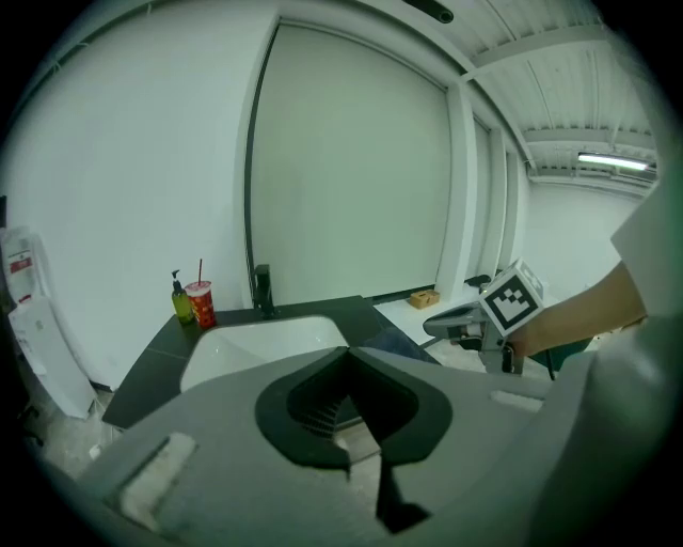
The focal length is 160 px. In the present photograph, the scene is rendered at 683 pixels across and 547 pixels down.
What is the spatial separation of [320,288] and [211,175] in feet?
2.651

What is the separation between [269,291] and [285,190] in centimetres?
55.5

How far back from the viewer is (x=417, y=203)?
1063mm

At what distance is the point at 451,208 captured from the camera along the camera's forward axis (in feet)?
3.772

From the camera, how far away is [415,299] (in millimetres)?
1197

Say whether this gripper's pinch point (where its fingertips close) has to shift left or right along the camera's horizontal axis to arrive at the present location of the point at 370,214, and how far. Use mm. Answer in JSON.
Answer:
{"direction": "right", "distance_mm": 172}

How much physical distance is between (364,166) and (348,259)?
58.1 cm

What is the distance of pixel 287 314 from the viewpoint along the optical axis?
542 millimetres

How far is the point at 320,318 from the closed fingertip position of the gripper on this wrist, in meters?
0.455

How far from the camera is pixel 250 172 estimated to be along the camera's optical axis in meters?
0.680

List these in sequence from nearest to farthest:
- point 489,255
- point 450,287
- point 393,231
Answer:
point 393,231
point 450,287
point 489,255

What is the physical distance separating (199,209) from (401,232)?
1141 millimetres

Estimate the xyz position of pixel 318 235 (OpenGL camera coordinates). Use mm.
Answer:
(-134, 191, -901)

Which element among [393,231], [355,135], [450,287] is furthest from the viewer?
[450,287]

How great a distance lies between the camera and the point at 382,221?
3.317ft

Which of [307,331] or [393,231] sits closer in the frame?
[307,331]

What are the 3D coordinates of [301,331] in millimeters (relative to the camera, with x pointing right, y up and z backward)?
(-137, -212, -513)

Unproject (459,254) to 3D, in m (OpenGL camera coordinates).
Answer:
(0.968, 0.116, -1.152)

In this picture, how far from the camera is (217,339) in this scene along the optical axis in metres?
0.407

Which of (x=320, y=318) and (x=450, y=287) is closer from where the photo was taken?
(x=320, y=318)

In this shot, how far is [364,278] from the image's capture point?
3.584ft

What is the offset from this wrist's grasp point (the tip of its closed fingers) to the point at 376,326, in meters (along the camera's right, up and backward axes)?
(0.101, -0.131, -0.382)

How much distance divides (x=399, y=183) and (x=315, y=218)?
0.618m

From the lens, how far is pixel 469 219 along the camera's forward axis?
42.87 inches

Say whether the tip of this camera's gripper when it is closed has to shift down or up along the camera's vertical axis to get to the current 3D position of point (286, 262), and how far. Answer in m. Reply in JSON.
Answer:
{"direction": "up", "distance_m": 0.091}

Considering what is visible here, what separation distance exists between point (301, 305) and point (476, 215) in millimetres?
1924

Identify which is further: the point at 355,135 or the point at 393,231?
the point at 393,231
